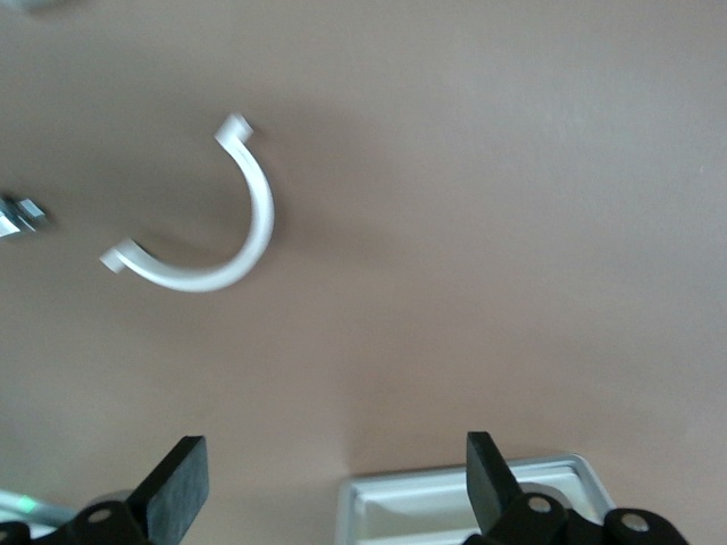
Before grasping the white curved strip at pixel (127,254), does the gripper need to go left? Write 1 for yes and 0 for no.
1
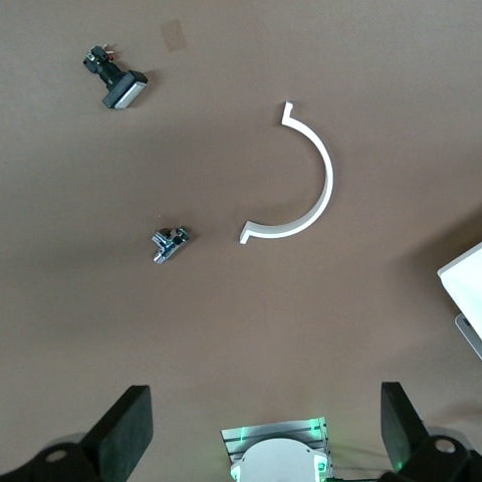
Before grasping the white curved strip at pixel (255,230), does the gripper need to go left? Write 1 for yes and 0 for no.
1
